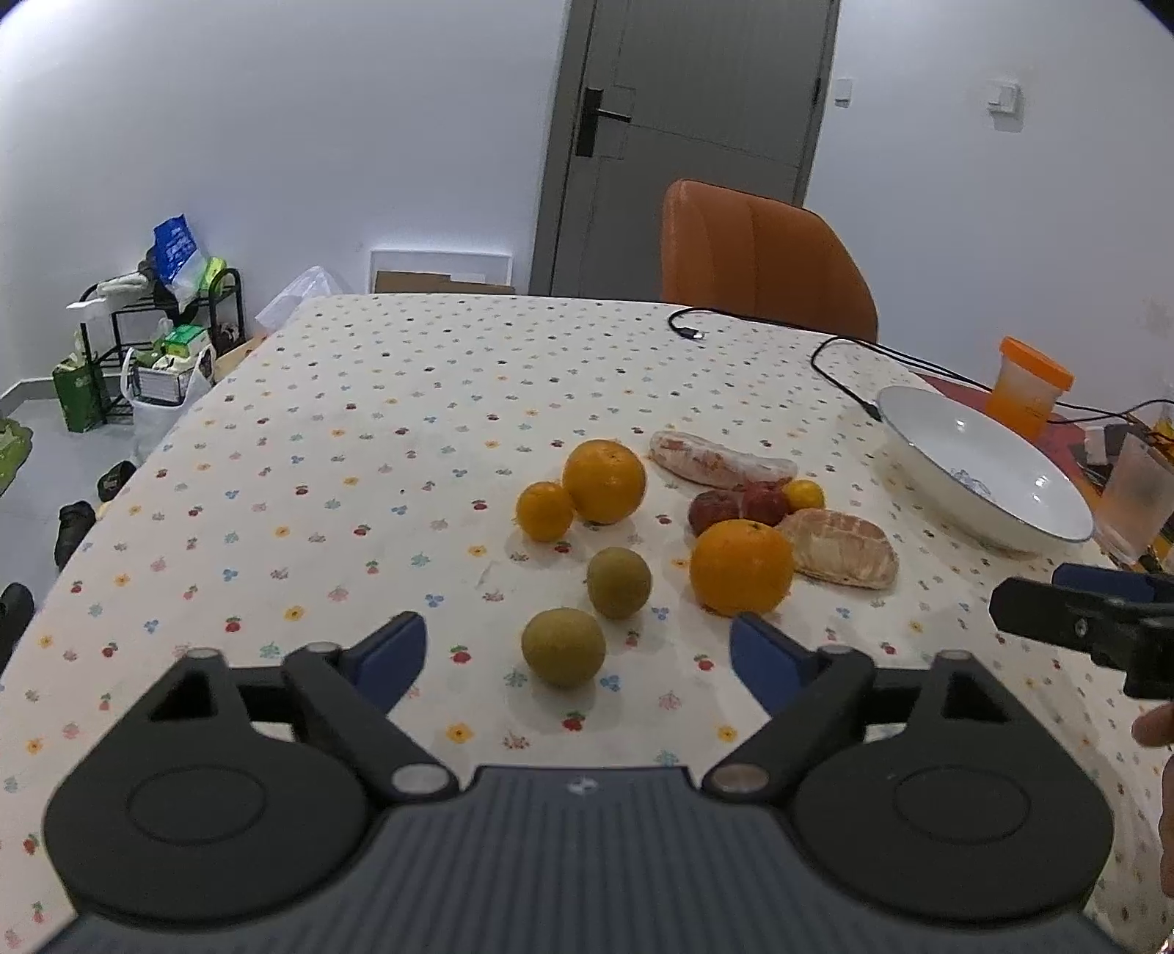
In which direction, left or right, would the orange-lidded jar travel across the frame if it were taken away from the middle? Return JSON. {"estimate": "right"}
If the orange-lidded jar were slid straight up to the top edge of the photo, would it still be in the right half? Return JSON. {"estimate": "yes"}
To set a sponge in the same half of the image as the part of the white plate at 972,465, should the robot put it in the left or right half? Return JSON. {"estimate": "right"}
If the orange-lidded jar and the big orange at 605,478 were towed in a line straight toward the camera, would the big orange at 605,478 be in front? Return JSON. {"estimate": "yes"}
